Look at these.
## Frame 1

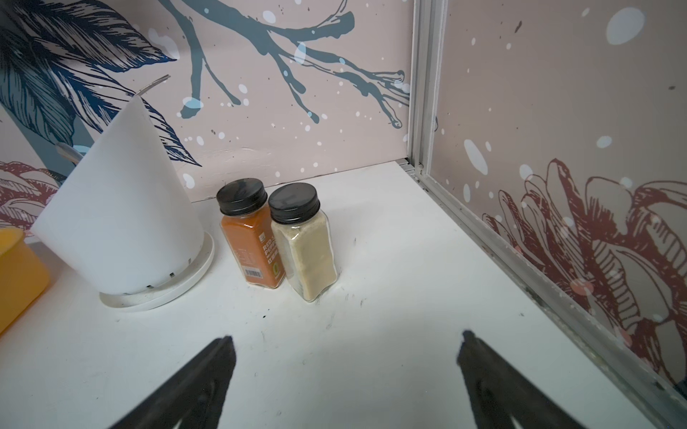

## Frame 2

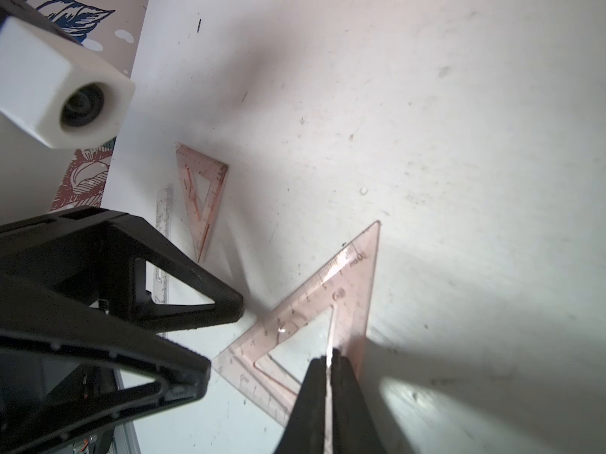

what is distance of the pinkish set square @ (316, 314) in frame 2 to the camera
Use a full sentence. The camera sees the pinkish set square @ (316, 314) in frame 2 at a depth of 109 millimetres.
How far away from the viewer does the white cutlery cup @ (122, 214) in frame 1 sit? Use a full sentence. The camera depth at the white cutlery cup @ (122, 214) in frame 1 is 220 millimetres.
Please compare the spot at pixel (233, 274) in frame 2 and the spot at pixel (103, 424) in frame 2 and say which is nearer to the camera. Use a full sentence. Between the spot at pixel (233, 274) in frame 2 and the spot at pixel (103, 424) in frame 2, the lens is nearest to the spot at pixel (103, 424) in frame 2.
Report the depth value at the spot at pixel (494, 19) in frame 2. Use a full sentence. The z-distance from the camera to the spot at pixel (494, 19) in frame 2 is 72 millimetres.
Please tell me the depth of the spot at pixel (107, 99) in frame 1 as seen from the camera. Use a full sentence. The spot at pixel (107, 99) in frame 1 sits 391 millimetres from the camera.
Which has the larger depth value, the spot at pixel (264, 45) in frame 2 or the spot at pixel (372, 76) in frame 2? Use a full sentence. Comparing the spot at pixel (264, 45) in frame 2 with the spot at pixel (372, 76) in frame 2, the object at greater depth is the spot at pixel (264, 45) in frame 2.
